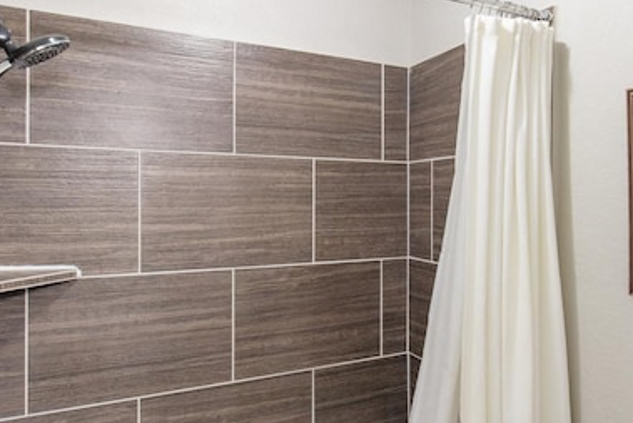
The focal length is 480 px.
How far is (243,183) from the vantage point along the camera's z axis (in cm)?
173

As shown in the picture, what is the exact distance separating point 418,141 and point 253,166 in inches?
26.6

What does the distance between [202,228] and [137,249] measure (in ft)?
0.69

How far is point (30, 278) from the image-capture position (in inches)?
53.8

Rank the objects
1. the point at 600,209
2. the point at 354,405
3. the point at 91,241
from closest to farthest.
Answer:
the point at 600,209, the point at 91,241, the point at 354,405

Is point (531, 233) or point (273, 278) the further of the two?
point (273, 278)

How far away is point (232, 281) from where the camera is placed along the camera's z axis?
1715 millimetres

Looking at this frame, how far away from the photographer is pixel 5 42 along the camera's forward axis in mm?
1261

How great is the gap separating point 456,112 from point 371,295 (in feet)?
2.57

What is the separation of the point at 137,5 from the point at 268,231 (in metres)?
0.85

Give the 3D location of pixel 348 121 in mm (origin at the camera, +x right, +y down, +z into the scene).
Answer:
(135, -353, 1879)

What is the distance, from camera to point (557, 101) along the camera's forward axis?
1.32m

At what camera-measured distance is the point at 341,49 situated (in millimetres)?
1890

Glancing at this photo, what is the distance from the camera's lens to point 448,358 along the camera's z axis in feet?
4.05

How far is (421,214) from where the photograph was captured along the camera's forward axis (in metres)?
1.89

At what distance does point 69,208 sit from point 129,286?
0.97ft

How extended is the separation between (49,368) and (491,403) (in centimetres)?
130

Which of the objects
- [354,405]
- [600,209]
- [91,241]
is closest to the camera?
[600,209]

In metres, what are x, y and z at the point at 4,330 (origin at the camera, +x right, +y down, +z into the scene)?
(-0.89, 0.35, 1.49)

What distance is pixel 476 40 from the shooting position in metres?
1.24

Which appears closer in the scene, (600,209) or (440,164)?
(600,209)

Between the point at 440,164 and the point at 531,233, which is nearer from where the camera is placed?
the point at 531,233

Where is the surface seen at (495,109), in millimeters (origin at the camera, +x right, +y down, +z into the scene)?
(478, -270, 1225)
